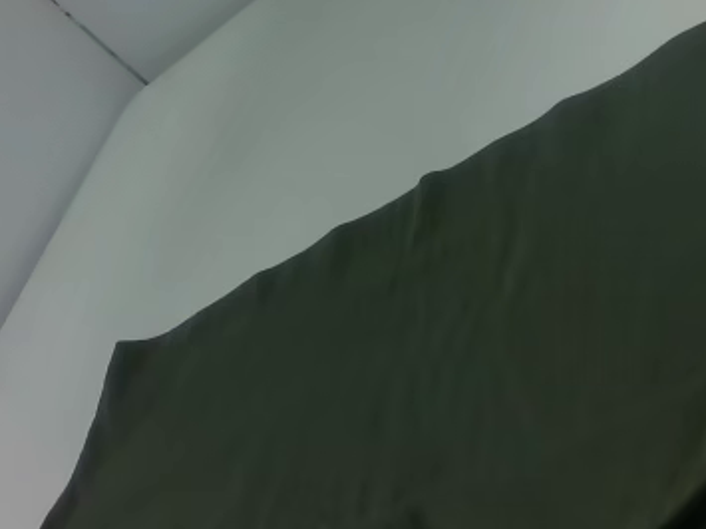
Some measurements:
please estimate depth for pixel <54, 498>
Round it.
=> around 73 centimeters
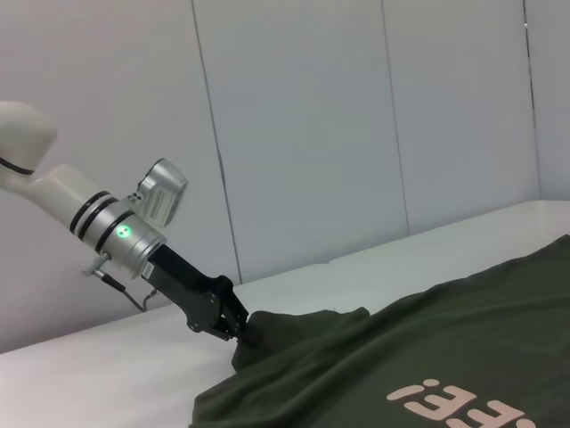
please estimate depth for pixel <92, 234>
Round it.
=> around 57 centimeters
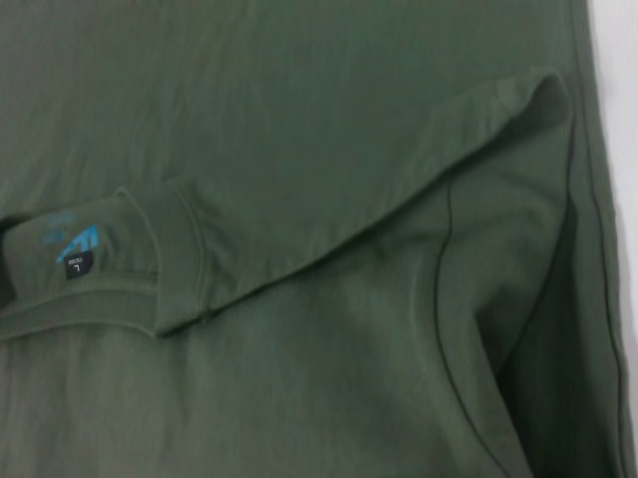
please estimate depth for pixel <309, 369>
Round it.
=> around 25 centimeters
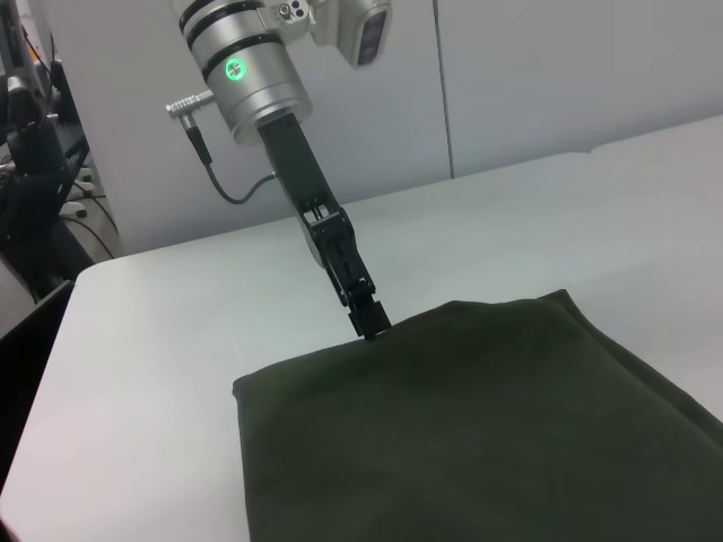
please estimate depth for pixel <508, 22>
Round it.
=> around 79 centimeters
